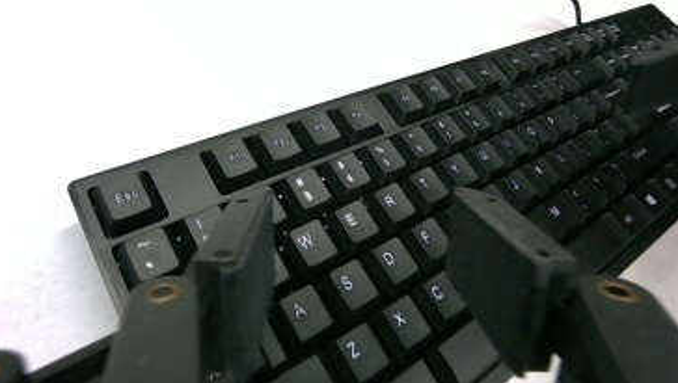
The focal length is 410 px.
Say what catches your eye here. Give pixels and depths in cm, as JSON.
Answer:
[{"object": "letter keys", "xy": [393, 203], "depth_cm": 15.6}]

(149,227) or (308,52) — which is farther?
(308,52)

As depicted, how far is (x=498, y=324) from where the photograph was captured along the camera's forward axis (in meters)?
0.08

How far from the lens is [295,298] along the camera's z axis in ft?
0.42

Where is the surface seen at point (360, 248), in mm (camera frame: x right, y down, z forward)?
(8, 20, 145)

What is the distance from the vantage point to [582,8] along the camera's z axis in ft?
1.08

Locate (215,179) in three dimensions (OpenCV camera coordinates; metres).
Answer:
(-0.044, -0.004, 0.144)

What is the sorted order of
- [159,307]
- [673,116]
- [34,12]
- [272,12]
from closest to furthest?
[159,307] → [34,12] → [272,12] → [673,116]

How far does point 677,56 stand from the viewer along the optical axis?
0.15 m

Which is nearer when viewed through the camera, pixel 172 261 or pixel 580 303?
pixel 580 303

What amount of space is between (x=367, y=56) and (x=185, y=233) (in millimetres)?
150

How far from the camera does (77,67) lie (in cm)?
17.1

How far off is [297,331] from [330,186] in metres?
0.06

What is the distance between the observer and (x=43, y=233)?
134 millimetres

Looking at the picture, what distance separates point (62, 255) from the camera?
0.435 ft

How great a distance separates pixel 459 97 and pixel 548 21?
0.17m

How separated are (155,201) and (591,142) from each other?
0.687 ft

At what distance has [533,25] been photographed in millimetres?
299
